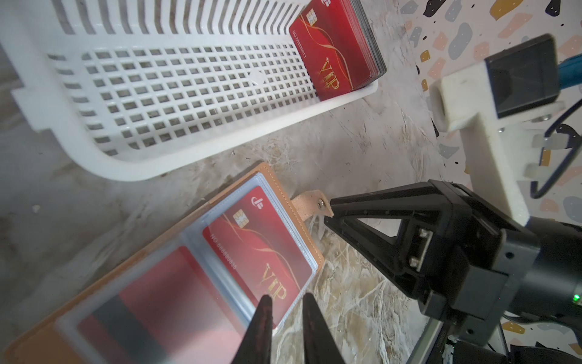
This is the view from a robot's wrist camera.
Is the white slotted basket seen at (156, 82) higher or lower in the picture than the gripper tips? higher
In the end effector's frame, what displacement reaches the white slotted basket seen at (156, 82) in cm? left: 8.4 centimeters, then up: 8.6 centimeters, then forward: 8.4 centimeters
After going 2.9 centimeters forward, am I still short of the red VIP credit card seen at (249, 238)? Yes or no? yes
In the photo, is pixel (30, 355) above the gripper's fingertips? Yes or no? no
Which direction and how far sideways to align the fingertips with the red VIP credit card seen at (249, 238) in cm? left: 2.7 centimeters
